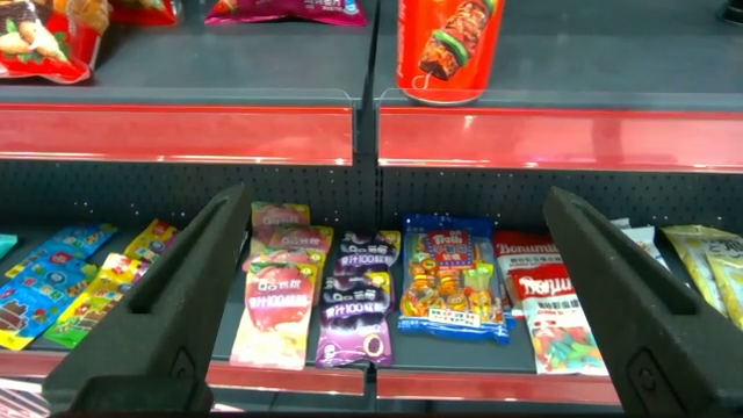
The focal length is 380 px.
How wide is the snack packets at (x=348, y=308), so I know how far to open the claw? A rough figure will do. 12 cm
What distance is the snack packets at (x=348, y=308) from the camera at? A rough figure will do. 59 cm
